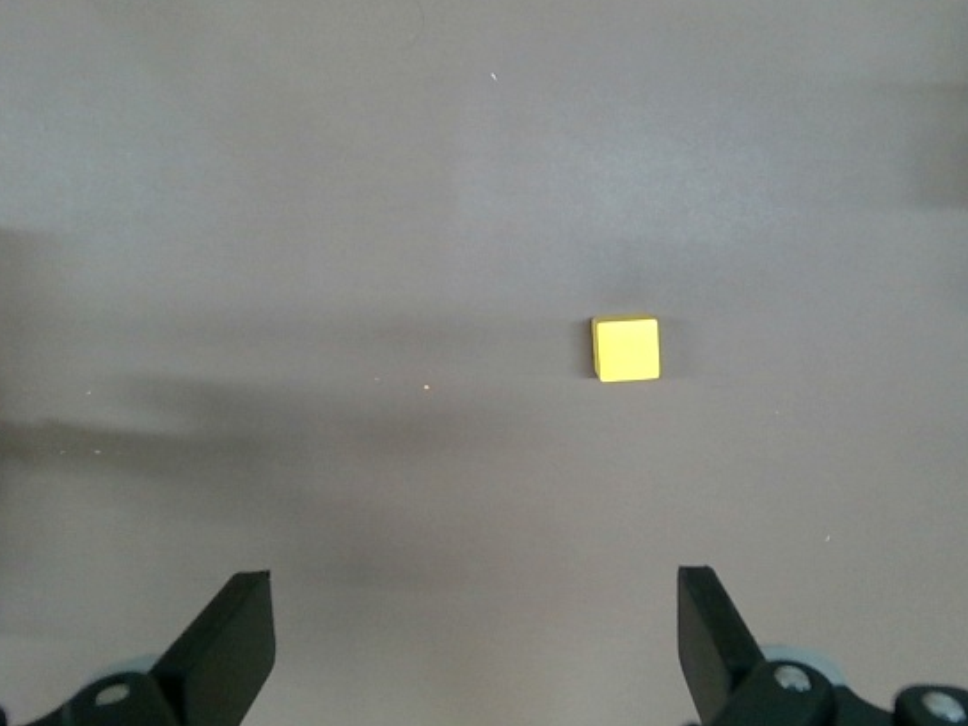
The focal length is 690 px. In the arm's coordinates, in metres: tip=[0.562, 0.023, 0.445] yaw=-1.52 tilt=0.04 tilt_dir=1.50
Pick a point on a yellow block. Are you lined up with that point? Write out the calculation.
Yellow block: at (626, 341)
Where the gripper would land: (525, 342)
Error right in the picture ≈ 0.082 m
Error up in the picture ≈ 0.006 m
Picture right, in the arm's axes = (cos(yaw), sin(yaw)) = (cos(-1.52), sin(-1.52)) = (0.051, -0.999)
Picture up, in the arm's axes = (-sin(yaw), cos(yaw)) = (0.999, 0.051)
Move = error right * picture right + error up * picture up = 0.082 * (0.051, -0.999) + 0.006 * (0.999, 0.051) = (0.010, -0.082) m
New position = tip + move = (0.562, 0.023) + (0.010, -0.082) = (0.572, -0.059) m
Length of the move = sqrt(0.010^2 + (-0.082)^2) = 0.083 m
Lined up (within 0.02 m)? 0.083 >= 0.02, so no
